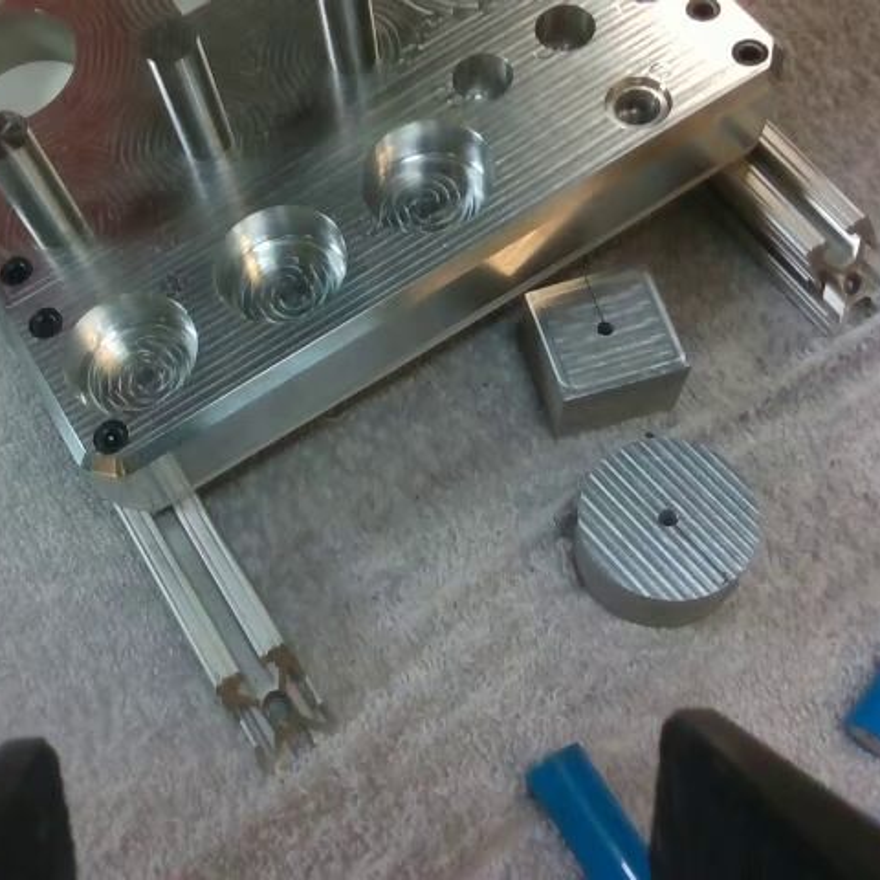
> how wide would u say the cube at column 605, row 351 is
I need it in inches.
1.8
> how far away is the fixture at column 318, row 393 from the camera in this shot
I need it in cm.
34.1
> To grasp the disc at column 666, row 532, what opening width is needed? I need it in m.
0.054
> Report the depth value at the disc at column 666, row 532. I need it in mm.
316
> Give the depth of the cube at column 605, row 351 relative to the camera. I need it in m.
0.339
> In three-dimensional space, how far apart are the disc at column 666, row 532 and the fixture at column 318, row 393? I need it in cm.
10.9
